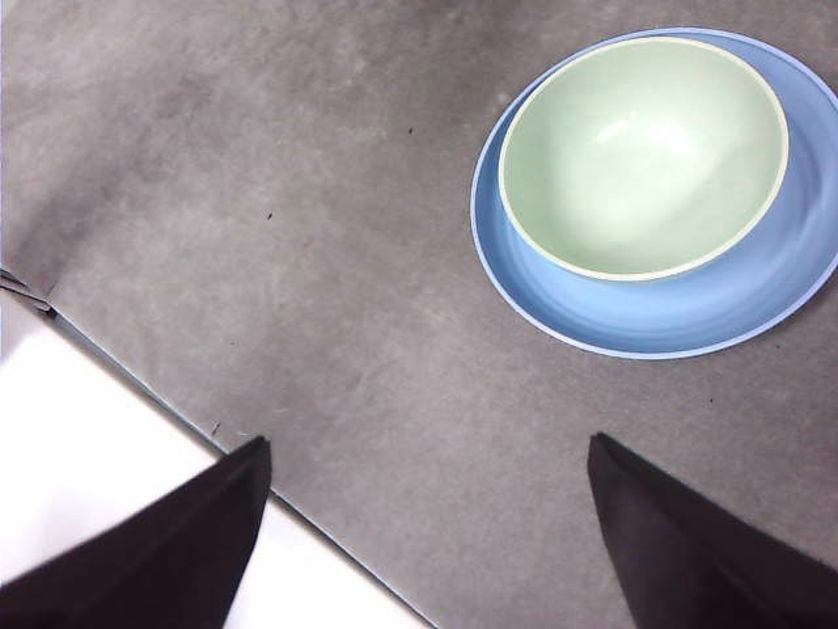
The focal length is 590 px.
[request] To make the centring error on the green bowl at (644, 157) worse, should the camera be rotated right or left?
[reply] left
[request] Someone sees this photo reflected in a mirror. Which half, right or left, should they look at to find the green bowl at (644, 157)?
[reply] left
